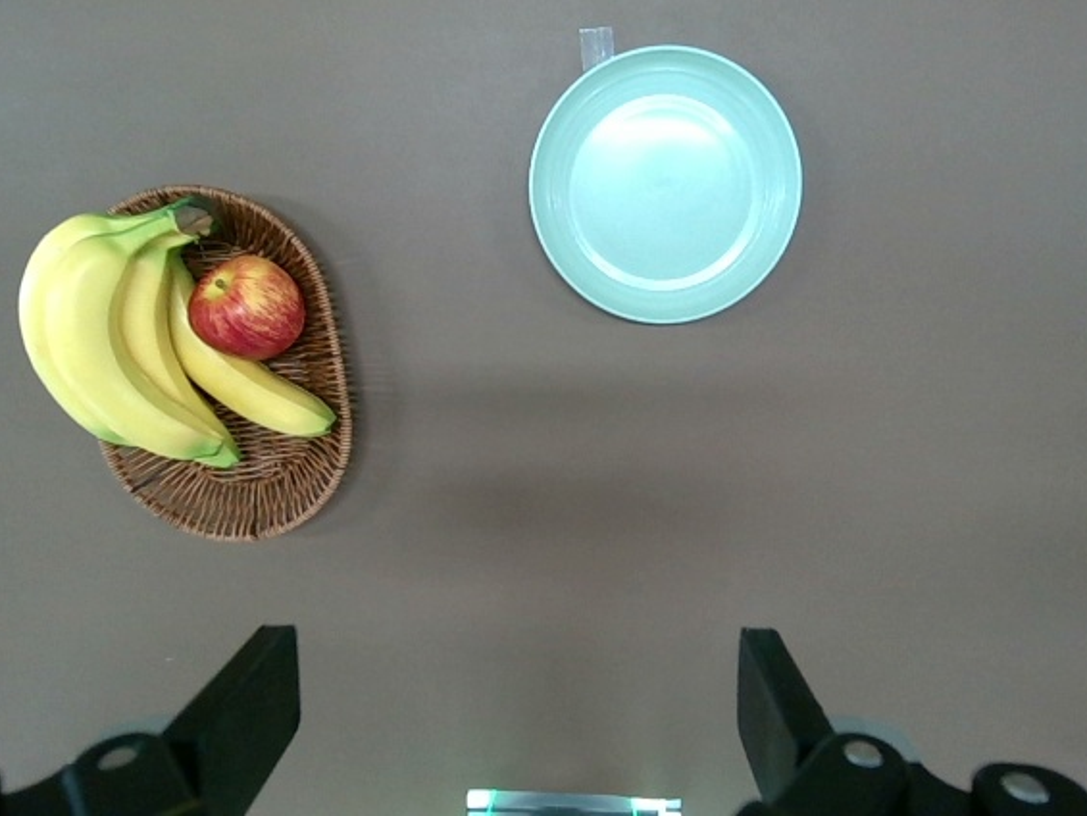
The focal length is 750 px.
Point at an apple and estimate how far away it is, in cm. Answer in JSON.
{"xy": [247, 305], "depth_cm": 51.3}
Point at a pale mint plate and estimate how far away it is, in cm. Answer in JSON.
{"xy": [666, 160], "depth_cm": 55.3}
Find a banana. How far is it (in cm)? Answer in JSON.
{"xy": [264, 397], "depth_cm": 55.2}
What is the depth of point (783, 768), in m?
0.117
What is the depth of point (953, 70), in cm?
54.2
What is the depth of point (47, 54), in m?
0.554
